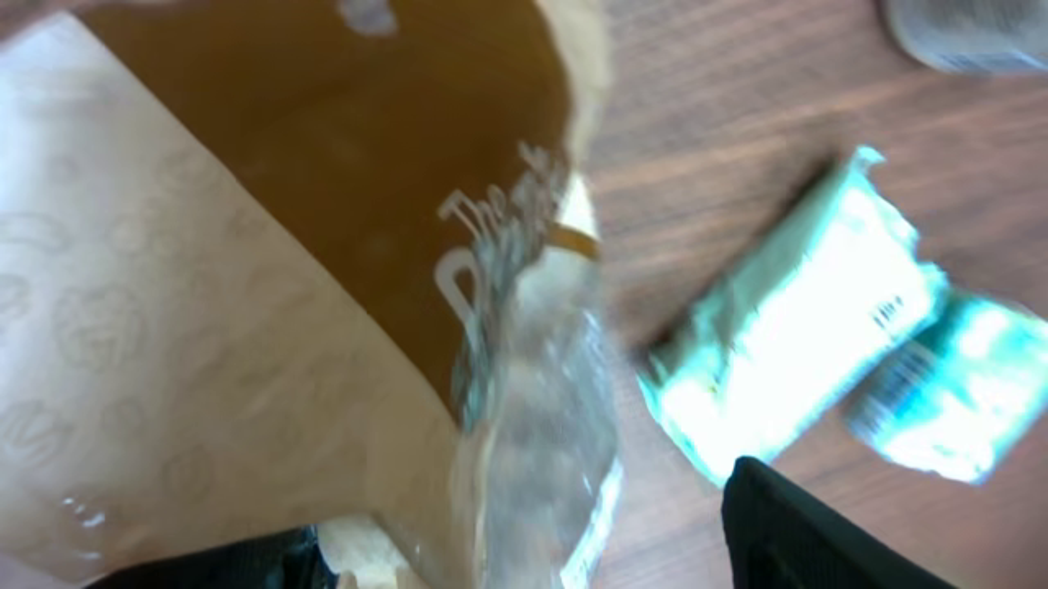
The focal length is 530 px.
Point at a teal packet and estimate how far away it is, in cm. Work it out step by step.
Pixel: (827, 295)
Edge pixels: (669, 434), (906, 223)
Apparent span = sqrt((906 - 669)^2 + (434 - 223)^2) = 317 px
Actual span: about 11.4 cm
Distance from the camera = focal length * actual span / apparent span = 530 * 11.4 / 317 = 19.1 cm
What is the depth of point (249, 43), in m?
0.160
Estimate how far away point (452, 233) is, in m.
0.186
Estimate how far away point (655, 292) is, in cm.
20.6
